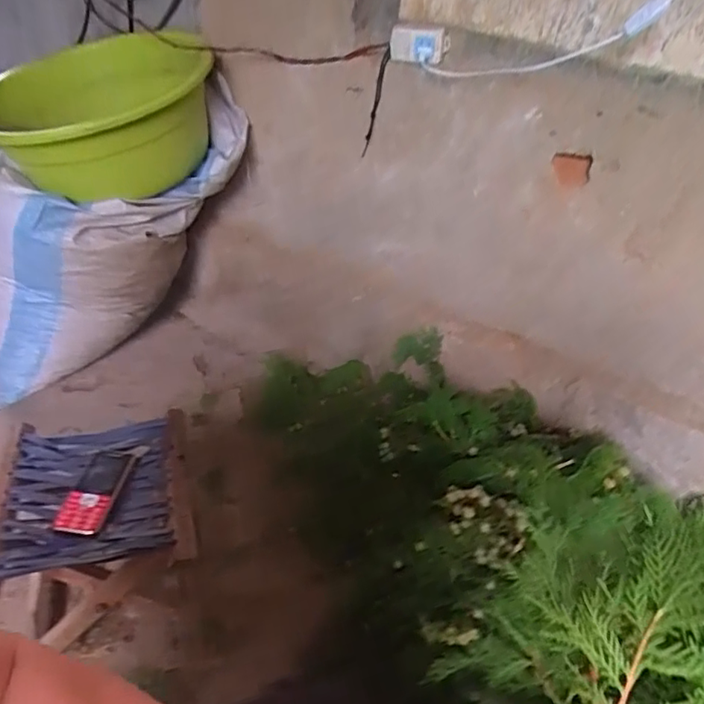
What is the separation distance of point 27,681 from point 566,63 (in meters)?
0.99

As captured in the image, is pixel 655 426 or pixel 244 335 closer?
pixel 655 426

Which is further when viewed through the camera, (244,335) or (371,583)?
(244,335)

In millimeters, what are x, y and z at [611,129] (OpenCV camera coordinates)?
(398, -342, 875)

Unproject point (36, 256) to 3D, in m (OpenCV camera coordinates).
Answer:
(-0.555, -0.169, 1.004)

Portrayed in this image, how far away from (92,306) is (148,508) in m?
0.55

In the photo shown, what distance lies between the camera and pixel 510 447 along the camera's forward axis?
2.913 feet

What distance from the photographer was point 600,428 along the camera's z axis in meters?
1.02

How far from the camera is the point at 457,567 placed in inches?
28.56

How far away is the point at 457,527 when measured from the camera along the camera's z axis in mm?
735

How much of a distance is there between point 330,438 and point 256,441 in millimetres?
143

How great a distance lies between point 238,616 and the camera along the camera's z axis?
2.727ft

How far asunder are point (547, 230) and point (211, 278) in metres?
0.75

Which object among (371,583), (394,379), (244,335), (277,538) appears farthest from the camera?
(244,335)

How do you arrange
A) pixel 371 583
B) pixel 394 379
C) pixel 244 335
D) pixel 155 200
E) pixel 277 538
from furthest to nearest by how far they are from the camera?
pixel 244 335 → pixel 394 379 → pixel 155 200 → pixel 277 538 → pixel 371 583

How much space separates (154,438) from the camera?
776 millimetres

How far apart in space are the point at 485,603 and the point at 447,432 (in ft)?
1.01

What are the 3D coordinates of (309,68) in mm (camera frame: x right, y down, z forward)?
(-76, -505, 1014)

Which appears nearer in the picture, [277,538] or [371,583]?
[371,583]

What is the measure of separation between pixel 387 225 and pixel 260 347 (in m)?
0.41

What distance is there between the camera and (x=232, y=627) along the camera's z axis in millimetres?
819

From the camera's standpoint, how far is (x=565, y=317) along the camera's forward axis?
101.9 centimetres

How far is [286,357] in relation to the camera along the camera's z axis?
1299 mm
